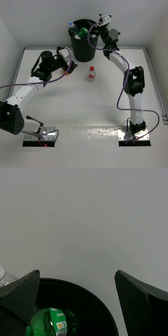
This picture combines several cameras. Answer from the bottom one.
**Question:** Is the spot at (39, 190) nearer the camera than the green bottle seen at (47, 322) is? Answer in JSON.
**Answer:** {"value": false}

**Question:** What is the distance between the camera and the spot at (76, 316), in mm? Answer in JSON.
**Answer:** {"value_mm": 310}

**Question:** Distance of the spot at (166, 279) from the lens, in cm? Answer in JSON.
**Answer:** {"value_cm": 27.4}

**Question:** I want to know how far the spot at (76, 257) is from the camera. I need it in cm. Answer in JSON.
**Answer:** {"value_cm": 33.8}

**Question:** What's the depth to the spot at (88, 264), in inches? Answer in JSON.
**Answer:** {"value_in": 13.0}

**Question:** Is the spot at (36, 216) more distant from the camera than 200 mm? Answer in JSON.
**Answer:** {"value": true}

